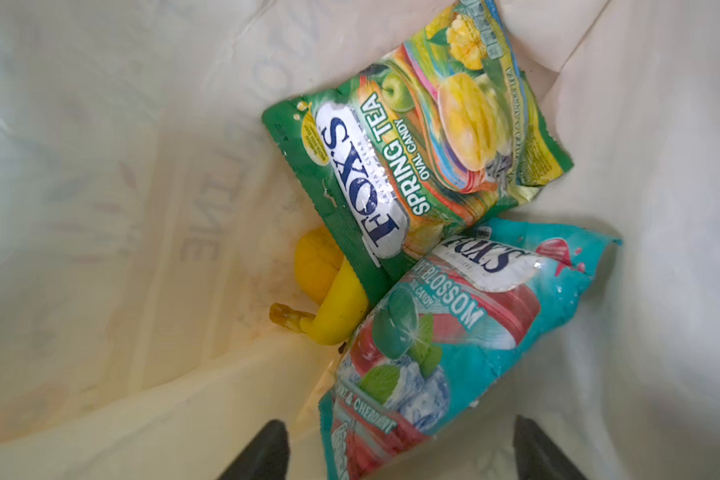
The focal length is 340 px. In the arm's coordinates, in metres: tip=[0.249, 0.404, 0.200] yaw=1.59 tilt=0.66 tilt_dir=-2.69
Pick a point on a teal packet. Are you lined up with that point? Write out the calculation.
Teal packet: at (496, 285)
Where the gripper would land if lowered straight down: (431, 387)
Gap right in the image ≈ 0.028 m
Gap up in the image ≈ 0.040 m
Image right, in the arm's axes = (cos(yaw), sin(yaw)) = (cos(1.59), sin(1.59)) = (-0.019, 1.000)
Image up, in the arm's axes = (-sin(yaw), cos(yaw)) = (-1.000, -0.019)
Move = gap right * image right + gap up * image up = 0.028 * (-0.019, 1.000) + 0.040 * (-1.000, -0.019) = (-0.041, 0.027) m
Goal = tip + move = (0.249, 0.404) + (-0.041, 0.027) = (0.208, 0.431) m
Length of the move = sqrt((-0.041)^2 + 0.027^2) = 0.049 m
Lined up (within 0.02 m)? 0.049 >= 0.02, so no
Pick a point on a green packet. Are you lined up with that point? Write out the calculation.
Green packet: at (419, 149)
Where the gripper would land if lowered straight down: (431, 387)
Gap right in the image ≈ -0.011 m
Gap up in the image ≈ 0.110 m
Image right, in the arm's axes = (cos(yaw), sin(yaw)) = (cos(1.59), sin(1.59)) = (-0.019, 1.000)
Image up, in the arm's axes = (-sin(yaw), cos(yaw)) = (-1.000, -0.019)
Move = gap right * image right + gap up * image up = -0.011 * (-0.019, 1.000) + 0.110 * (-1.000, -0.019) = (-0.110, -0.013) m
Goal = tip + move = (0.249, 0.404) + (-0.110, -0.013) = (0.139, 0.391) m
Length of the move = sqrt((-0.110)^2 + (-0.013)^2) = 0.111 m
Lined up (within 0.02 m)? 0.111 >= 0.02, so no
